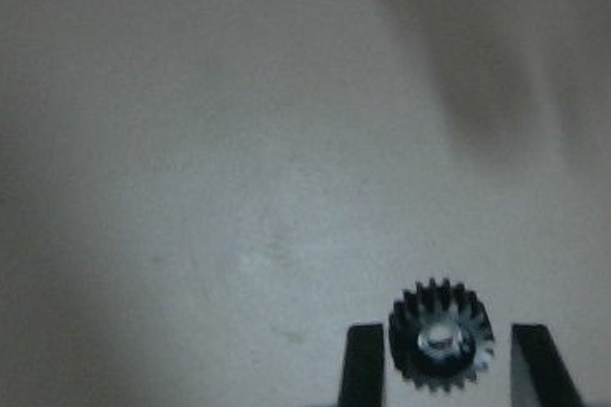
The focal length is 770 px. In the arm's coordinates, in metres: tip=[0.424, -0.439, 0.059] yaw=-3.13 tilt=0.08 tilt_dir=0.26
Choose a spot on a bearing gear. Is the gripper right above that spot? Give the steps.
Bearing gear: at (437, 331)
Spot straight below the gripper: (448, 330)
Error right in the image ≈ -0.002 m
Error up in the image ≈ 0.000 m
Image right, in the arm's axes = (cos(yaw), sin(yaw)) = (cos(-3.13), sin(-3.13)) = (-1.000, -0.012)
Image up, in the arm's axes = (-sin(yaw), cos(yaw)) = (0.012, -1.000)
Move = error right × image right + error up × image up = -0.002 × (-1.000, -0.012) + 0.000 × (0.012, -1.000) = (0.002, 0.000) m
Goal = tip + move = (0.424, -0.439) + (0.002, 0.000) = (0.426, -0.439) m
Length of the move = √(0.002² + 0.000²) = 0.002 m
Lined up (within 0.02 m)? 0.002 < 0.02, so yes
